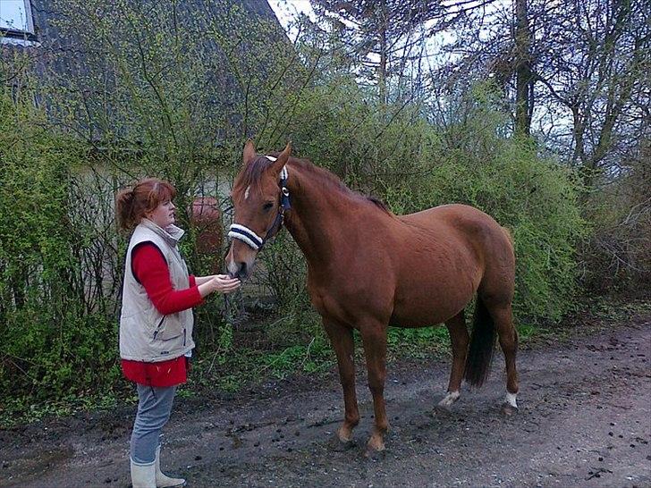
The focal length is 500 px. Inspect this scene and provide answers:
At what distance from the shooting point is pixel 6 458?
324cm

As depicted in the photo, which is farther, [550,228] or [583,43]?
[583,43]

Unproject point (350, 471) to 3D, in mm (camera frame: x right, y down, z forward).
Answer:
(151, 1401, 3076)

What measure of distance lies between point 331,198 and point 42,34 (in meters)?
3.84

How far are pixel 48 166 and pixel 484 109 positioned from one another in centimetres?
505

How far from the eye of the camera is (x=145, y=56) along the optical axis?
13.7ft

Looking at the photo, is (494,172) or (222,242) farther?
(494,172)

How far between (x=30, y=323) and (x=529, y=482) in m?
3.77

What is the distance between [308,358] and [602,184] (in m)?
6.56

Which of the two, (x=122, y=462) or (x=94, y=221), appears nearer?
(x=122, y=462)

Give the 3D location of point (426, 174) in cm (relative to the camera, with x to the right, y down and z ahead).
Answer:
(117, -80, 575)

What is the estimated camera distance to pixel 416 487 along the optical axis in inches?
114

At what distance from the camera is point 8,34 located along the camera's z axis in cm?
567

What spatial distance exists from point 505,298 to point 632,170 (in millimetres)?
6472

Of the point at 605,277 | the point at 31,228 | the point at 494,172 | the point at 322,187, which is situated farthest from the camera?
the point at 605,277

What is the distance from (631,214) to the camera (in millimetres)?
8430

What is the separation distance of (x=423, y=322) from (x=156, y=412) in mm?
1944

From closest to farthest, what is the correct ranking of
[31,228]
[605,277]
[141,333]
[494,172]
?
[141,333]
[31,228]
[494,172]
[605,277]

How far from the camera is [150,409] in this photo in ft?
8.44

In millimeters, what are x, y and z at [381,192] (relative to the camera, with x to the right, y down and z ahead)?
(635, -585, 5680)

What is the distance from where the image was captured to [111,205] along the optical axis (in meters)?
4.35

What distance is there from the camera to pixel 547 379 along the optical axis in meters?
4.91

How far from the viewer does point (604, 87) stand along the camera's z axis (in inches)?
335
